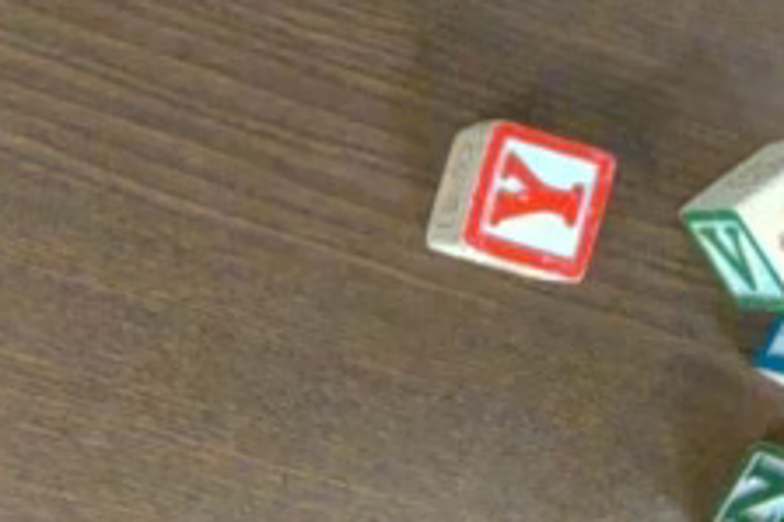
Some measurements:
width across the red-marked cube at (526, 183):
0.035m.
